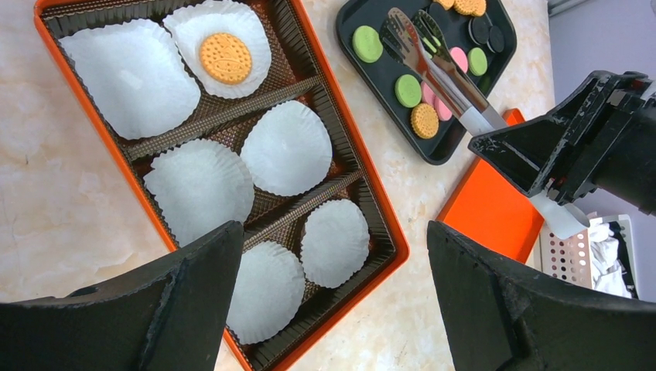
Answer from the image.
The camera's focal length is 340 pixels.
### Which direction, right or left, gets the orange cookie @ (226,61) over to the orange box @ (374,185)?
Right.

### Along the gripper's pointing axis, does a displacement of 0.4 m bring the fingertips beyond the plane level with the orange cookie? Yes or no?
Yes.

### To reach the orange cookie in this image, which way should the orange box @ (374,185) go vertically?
Up.

